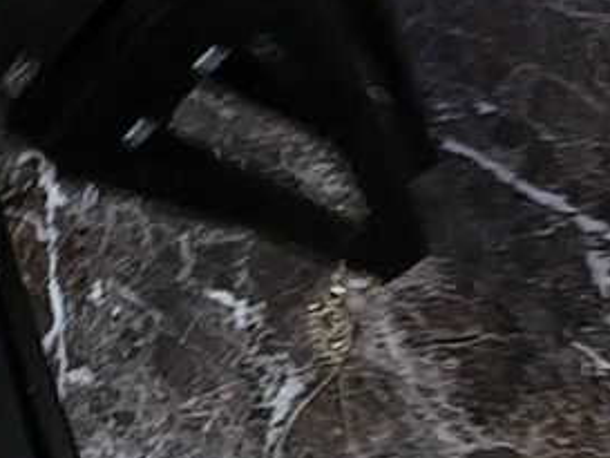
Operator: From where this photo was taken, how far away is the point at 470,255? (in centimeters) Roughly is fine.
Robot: 28
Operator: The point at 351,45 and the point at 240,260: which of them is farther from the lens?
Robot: point at 240,260
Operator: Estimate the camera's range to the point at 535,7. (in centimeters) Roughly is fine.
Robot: 35
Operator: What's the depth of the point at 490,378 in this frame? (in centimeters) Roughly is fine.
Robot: 25
